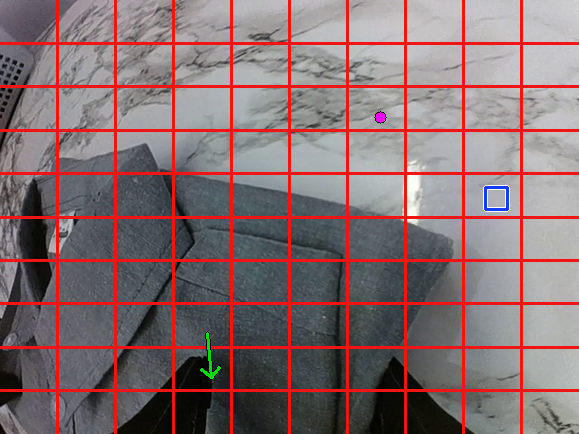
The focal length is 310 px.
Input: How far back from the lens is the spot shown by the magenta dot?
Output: 107 millimeters.
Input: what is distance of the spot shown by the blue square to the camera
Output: 86 millimeters.
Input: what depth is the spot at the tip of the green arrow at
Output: 96 millimeters.
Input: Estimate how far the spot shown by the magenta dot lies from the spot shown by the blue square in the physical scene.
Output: 50 millimeters.
